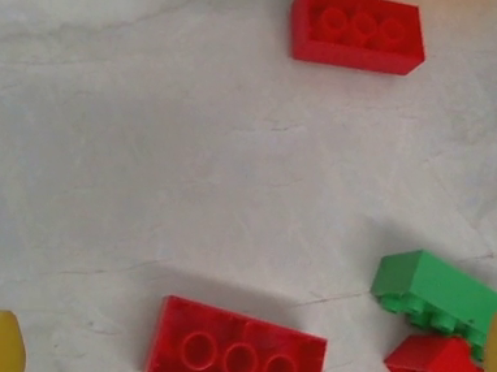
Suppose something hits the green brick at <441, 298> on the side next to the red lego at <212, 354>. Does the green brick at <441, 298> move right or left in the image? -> right
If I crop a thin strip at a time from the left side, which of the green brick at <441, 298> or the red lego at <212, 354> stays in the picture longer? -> the green brick
